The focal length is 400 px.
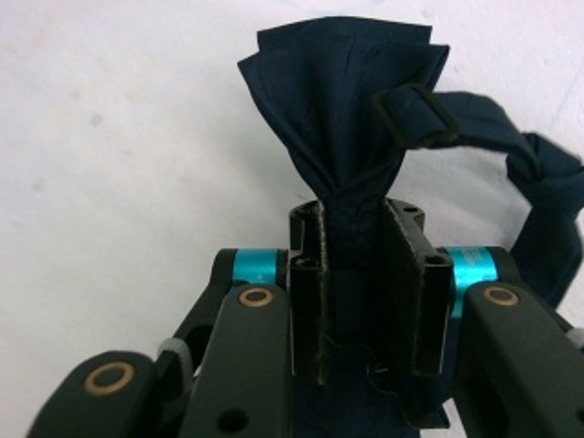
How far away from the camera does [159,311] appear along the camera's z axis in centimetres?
14.2

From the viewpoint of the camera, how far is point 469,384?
2.69 inches

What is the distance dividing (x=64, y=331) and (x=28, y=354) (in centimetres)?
1.5

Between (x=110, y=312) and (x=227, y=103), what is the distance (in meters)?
0.09

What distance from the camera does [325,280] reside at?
0.08m

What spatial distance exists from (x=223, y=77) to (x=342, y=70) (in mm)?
73

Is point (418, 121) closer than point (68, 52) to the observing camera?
Yes

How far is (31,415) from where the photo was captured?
0.14m

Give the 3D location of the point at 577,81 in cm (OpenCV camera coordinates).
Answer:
(10.3, -5.0, 13.7)

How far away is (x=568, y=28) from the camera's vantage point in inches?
5.53

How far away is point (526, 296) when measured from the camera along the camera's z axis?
0.07 metres

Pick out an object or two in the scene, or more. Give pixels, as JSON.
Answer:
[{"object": "dark navy bow tie", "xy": [345, 101]}]

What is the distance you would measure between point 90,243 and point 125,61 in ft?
0.24

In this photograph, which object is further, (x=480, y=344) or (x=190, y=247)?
(x=190, y=247)

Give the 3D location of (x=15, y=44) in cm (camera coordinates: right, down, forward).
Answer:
(-11.5, -7.3, 17.0)

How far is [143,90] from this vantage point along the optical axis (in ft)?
0.52

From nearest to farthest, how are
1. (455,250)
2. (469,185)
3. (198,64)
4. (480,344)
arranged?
(480,344), (455,250), (469,185), (198,64)

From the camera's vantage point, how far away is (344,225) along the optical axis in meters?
0.10
